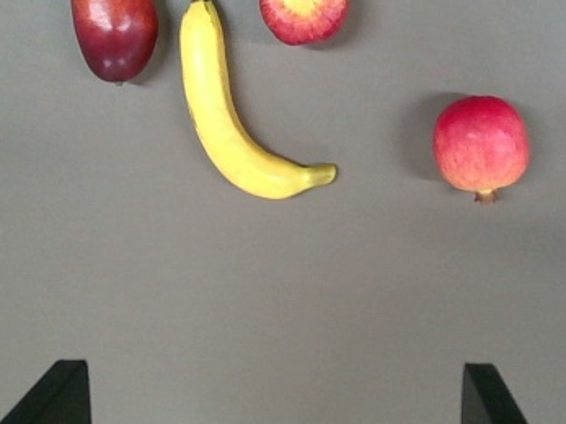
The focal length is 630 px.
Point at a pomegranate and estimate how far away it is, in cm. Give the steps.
Position in the image: (481, 149)
Endpoints: (445, 109), (516, 180)
Size in pixels = √((516 − 445)² + (180 − 109)²) = 100 px
True size ≈ 7.8 cm
Distance from the camera = focal length × true size ÷ size in pixels = 630 × 7.8 ÷ 100 = 49.1 cm
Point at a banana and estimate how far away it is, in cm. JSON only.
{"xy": [261, 173], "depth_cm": 53.7}
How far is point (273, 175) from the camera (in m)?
0.539
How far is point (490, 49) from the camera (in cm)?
53.4
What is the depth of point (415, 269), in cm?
57.5
